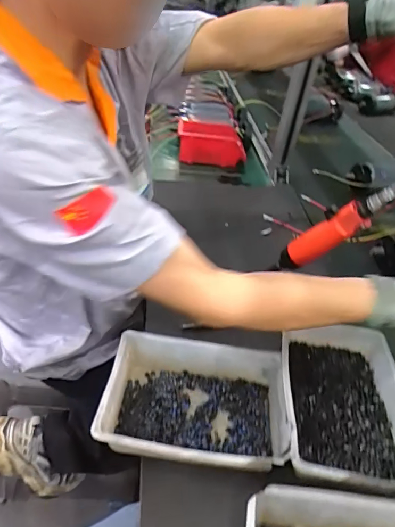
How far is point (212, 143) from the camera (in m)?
1.027
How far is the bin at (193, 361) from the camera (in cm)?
46.1
